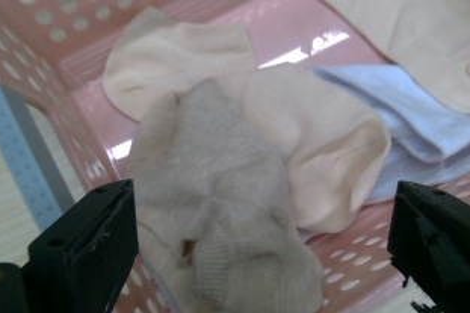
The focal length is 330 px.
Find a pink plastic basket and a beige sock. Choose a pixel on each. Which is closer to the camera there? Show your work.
Pink plastic basket: at (32, 44), depth ≈ 18.4 cm
Beige sock: at (168, 53), depth ≈ 21.0 cm
Comparison: 18.4 < 21.0
Closer to the camera: pink plastic basket
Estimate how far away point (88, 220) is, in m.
0.074
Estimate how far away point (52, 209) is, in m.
0.119
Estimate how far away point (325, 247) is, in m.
0.190
